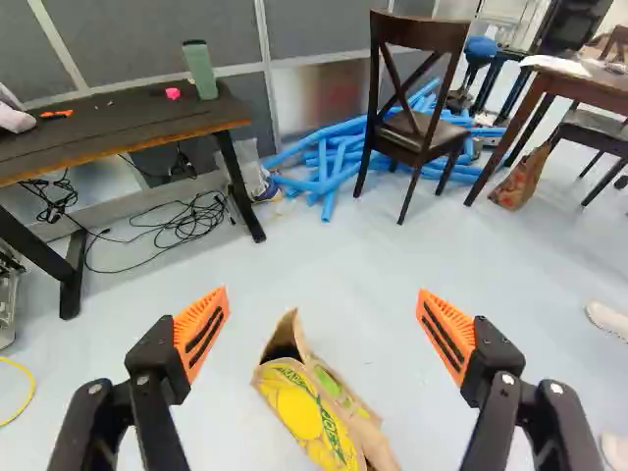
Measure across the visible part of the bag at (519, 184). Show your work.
Real size ≈ 42.9 cm
Opposite edges: (501, 205), (550, 152)
Apparent size = √((550 − 501)² + (205 − 152)²) = 72 px
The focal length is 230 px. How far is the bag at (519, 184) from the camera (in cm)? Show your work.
Depth = focal length × real size / apparent size = 230 × 42.9 / 72 = 137.0 cm
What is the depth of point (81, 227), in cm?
132.9
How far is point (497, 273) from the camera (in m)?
1.175
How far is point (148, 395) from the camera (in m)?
0.098
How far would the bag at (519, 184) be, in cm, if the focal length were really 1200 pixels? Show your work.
Depth = focal length × real size / apparent size = 1200 × 42.9 / 72 = 715.0 cm
